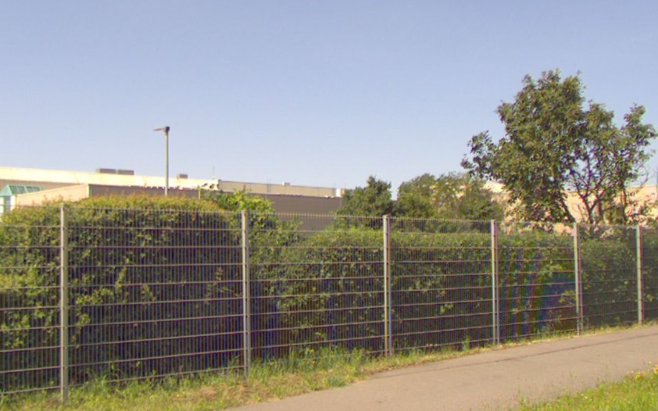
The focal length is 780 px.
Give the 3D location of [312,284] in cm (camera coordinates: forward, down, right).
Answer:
(1085, 107, -24)

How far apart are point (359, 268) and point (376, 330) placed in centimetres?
99

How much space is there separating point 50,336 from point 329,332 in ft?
13.6

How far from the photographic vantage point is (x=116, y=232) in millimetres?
8884

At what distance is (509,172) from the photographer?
61.1 ft

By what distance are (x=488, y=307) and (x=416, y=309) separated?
1.91 meters

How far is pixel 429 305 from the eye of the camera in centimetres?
1251

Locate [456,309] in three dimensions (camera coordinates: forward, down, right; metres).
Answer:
(13.01, 1.64, 2.03)

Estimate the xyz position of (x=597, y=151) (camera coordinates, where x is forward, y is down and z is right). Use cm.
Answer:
(1813, -112, 576)

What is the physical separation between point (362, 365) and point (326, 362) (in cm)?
47

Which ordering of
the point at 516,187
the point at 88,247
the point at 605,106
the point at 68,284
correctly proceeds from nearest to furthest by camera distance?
1. the point at 68,284
2. the point at 88,247
3. the point at 605,106
4. the point at 516,187

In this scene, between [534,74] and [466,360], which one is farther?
[534,74]

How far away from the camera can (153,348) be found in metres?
9.18

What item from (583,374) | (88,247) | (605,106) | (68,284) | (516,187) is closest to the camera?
(68,284)

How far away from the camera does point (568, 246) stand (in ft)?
50.3

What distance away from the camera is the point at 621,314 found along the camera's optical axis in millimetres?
16634

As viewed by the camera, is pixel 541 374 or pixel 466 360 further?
pixel 466 360

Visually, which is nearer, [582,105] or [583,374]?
[583,374]

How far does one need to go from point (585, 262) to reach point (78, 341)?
10.6 metres

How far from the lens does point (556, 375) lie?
9581 mm

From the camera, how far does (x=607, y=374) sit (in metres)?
8.97

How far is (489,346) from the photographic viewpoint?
39.3 ft

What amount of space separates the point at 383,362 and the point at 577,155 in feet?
32.6
